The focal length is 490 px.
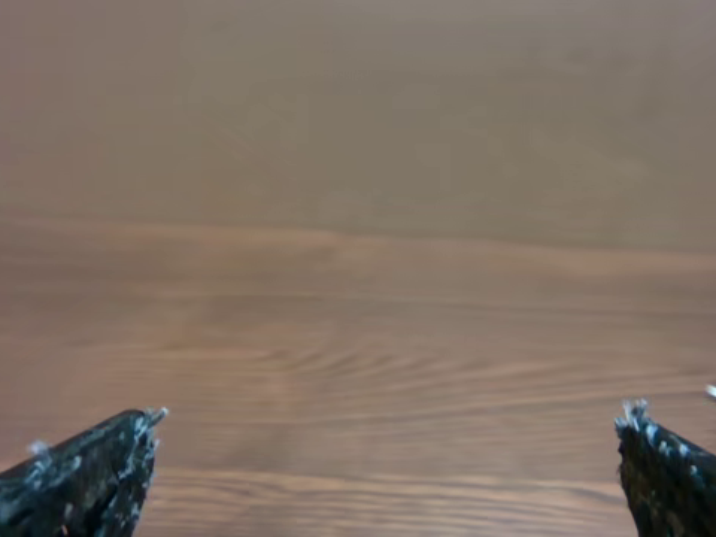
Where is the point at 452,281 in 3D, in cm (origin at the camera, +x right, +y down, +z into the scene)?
(10.3, 1.4, 51.7)

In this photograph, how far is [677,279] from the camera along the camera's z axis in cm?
52.9

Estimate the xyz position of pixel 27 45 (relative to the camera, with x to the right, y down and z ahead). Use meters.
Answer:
(-0.365, -0.247, 0.562)

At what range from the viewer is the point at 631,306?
475 millimetres

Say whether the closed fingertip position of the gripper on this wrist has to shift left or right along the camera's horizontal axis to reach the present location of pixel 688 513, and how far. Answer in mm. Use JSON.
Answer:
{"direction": "right", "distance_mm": 46}

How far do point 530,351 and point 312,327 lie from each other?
19.2cm

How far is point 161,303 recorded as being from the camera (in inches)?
18.54

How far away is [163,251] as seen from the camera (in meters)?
0.568

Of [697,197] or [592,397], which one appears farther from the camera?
[697,197]

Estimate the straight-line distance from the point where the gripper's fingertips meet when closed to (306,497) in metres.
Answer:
0.219

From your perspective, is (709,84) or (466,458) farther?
(709,84)

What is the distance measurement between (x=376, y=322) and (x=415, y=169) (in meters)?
0.232

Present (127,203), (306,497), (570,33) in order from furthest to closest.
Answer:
(127,203), (570,33), (306,497)

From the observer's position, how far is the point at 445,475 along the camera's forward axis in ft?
0.979

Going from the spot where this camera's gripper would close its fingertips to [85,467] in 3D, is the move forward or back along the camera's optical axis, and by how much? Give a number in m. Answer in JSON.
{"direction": "back", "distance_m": 0.017}

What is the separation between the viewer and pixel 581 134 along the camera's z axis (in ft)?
1.834

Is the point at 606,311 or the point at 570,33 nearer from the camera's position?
the point at 606,311

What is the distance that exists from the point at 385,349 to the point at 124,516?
1.078 ft

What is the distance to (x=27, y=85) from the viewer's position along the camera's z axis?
0.583m

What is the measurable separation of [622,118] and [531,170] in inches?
4.67

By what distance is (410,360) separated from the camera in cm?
39.8

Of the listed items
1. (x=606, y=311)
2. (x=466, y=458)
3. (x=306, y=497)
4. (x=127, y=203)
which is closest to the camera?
(x=306, y=497)

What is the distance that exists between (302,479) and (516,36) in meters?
0.487

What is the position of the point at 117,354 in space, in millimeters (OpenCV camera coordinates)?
(-192, 69, 402)

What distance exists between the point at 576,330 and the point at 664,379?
0.274 feet

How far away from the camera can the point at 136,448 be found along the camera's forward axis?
93 millimetres

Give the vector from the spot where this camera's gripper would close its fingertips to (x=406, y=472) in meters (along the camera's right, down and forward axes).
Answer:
(0.025, 0.094, 0.206)
